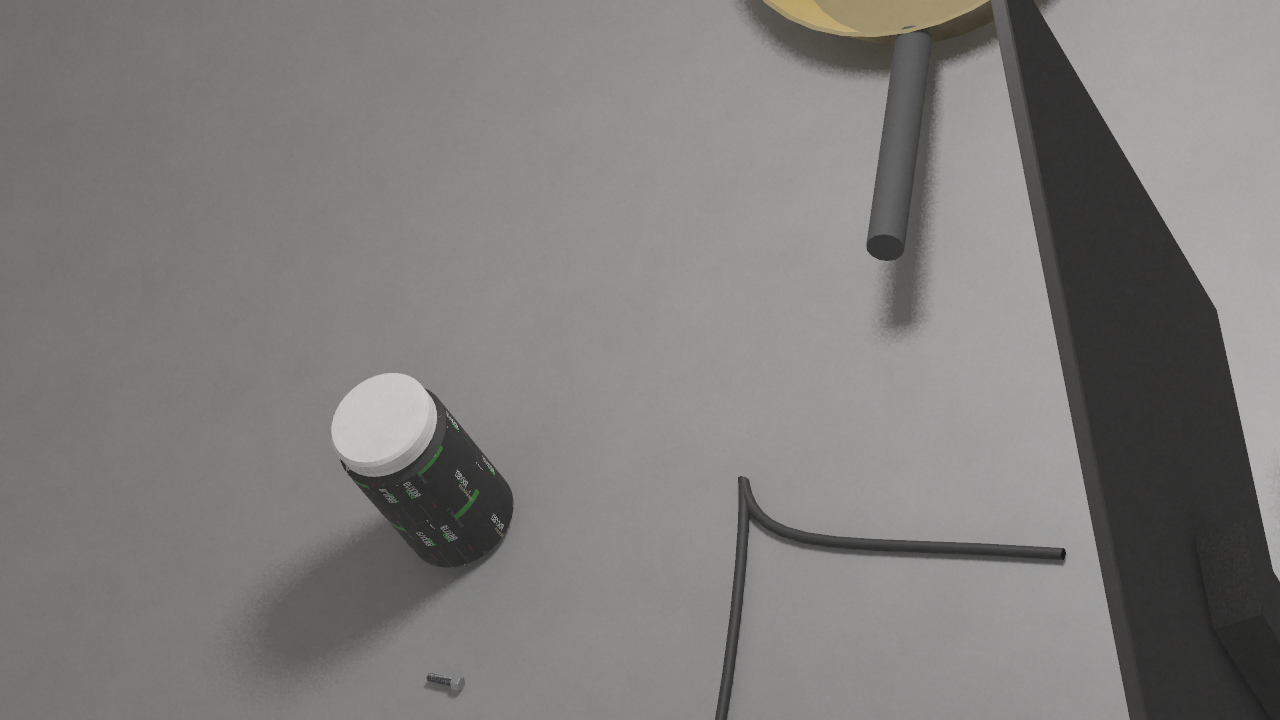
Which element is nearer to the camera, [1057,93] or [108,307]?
[1057,93]

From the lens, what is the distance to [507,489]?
3.246 meters

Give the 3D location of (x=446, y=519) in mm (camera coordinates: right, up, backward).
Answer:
(-112, -92, -3202)

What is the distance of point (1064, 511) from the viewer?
3098mm

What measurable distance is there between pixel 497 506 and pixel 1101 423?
709 mm

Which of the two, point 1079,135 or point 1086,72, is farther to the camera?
point 1086,72

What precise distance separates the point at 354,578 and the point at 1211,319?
57.8 cm

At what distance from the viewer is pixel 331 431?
10.429ft

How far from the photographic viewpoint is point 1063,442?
10.245ft

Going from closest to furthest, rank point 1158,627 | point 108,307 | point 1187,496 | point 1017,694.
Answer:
point 1158,627, point 1187,496, point 1017,694, point 108,307

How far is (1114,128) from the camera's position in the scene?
10.581 ft

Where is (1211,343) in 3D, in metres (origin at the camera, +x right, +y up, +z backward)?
(0.306, 0.009, -2.959)

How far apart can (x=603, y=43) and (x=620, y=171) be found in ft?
0.332

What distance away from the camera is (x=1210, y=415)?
2.882m

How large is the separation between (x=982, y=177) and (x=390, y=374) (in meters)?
0.368

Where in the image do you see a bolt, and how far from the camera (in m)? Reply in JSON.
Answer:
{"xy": [445, 680], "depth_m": 3.200}

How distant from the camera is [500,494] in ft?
10.603

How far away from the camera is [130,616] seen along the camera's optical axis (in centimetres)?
332.7
